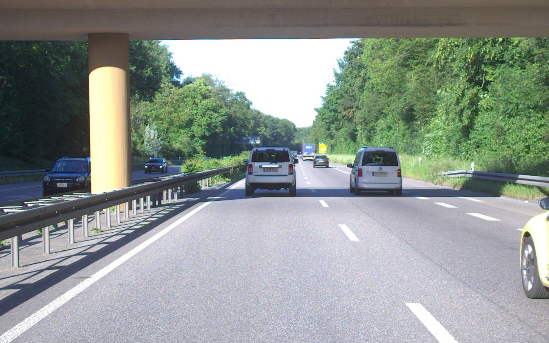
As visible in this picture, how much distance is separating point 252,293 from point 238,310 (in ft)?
4.28

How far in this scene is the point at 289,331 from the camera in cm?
911

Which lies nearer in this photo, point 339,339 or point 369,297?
point 339,339

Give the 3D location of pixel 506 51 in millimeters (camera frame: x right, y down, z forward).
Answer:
(13055, -6702, 59487)

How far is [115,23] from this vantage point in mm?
27434

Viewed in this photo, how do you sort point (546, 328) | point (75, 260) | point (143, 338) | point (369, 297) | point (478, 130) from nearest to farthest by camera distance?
1. point (143, 338)
2. point (546, 328)
3. point (369, 297)
4. point (75, 260)
5. point (478, 130)

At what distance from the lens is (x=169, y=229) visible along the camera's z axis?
20.9m

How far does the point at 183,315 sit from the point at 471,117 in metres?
52.6

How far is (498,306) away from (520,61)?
50135 millimetres

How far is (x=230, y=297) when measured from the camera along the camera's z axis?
11.1 m

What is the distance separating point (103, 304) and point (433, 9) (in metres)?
19.1

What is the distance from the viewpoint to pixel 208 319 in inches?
384

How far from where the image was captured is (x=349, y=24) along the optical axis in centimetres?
2782

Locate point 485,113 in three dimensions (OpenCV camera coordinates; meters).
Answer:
(12.32, -3.38, 62.00)

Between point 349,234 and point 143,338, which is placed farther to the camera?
point 349,234

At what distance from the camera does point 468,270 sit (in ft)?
45.8

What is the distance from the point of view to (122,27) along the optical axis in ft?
90.3

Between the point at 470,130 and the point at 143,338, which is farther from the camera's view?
the point at 470,130

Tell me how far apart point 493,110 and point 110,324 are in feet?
176

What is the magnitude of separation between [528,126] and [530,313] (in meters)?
42.4

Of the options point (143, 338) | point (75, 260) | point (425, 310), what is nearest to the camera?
point (143, 338)

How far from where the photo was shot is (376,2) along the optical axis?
27.3 meters

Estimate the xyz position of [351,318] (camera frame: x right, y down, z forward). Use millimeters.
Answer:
(713, 1356, 9877)
